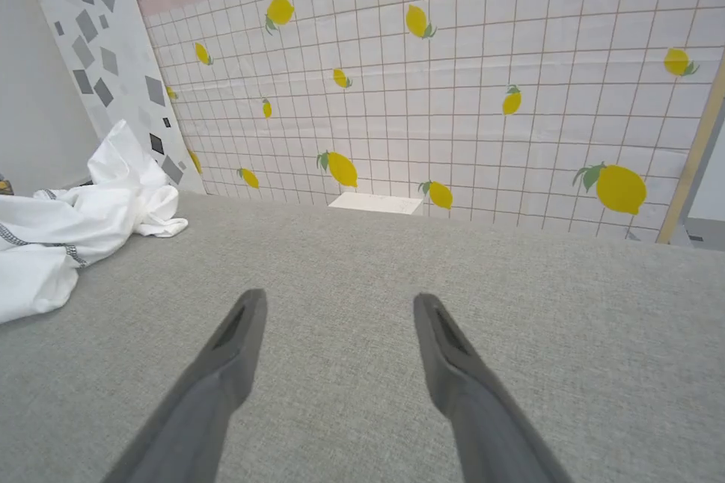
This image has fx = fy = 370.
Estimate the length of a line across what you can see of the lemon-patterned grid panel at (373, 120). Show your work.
Real size ≈ 121.5 cm
Opposite edges: (178, 120), (699, 120)
Apparent size = 699 − 178 = 521 px
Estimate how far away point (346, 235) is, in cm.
33.2
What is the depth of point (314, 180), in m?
1.008
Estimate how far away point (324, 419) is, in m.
0.177
